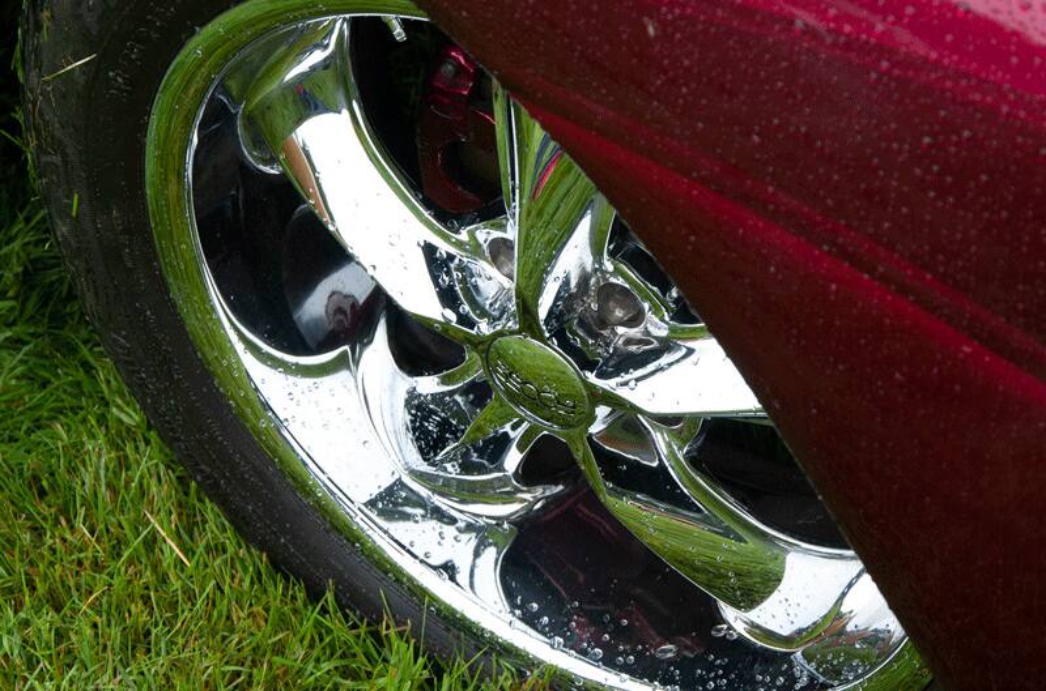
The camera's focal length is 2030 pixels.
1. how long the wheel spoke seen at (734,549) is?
roughly 206 millimetres
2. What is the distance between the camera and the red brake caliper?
roughly 1167 millimetres
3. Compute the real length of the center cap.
roughly 65 millimetres
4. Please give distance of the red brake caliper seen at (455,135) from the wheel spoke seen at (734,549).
roughly 285 millimetres
